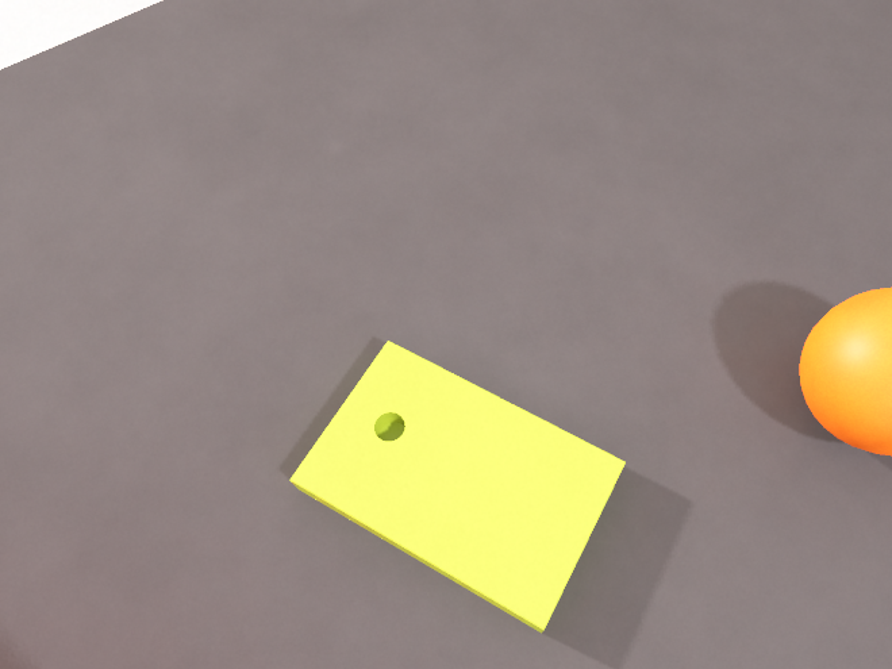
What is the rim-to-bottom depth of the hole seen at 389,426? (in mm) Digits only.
12

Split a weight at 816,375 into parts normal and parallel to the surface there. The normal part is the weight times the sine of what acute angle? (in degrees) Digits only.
7

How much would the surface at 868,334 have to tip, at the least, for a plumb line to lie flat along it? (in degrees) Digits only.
51

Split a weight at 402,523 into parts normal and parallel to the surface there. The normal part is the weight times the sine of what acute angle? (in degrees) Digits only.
90

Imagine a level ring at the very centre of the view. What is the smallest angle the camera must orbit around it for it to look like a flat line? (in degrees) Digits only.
61

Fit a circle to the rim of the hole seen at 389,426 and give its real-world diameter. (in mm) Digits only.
13

